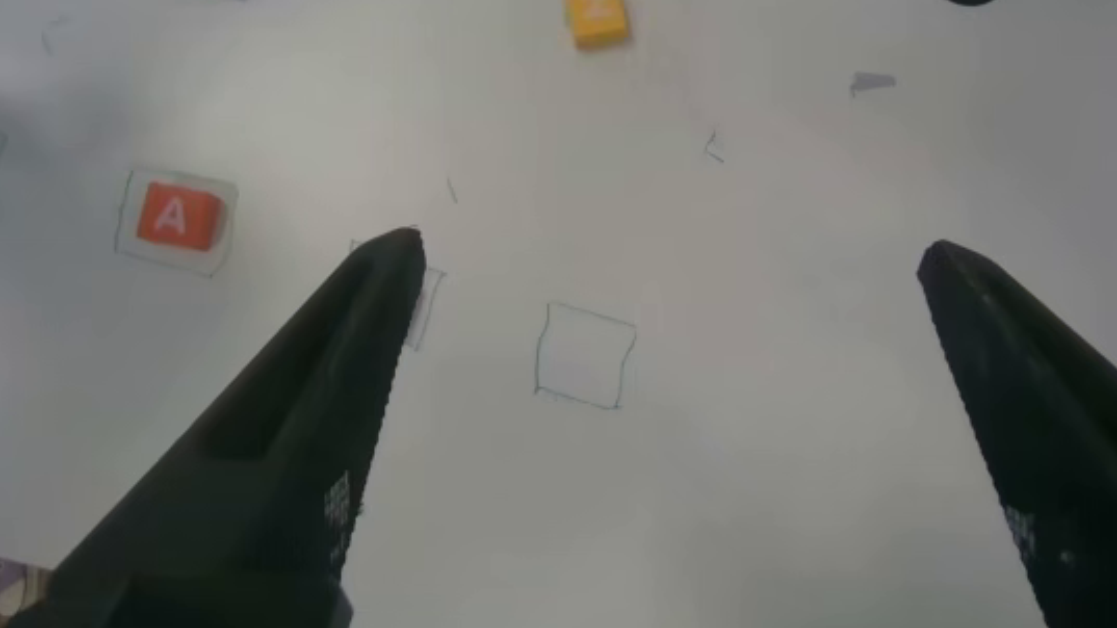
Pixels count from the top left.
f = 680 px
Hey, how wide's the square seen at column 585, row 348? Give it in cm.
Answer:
I'd say 4.6 cm.
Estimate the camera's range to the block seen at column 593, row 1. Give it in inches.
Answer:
Around 14.6 in.
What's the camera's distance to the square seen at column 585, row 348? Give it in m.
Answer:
About 0.368 m.
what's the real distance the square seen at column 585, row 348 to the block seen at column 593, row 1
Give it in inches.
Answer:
7.5 in
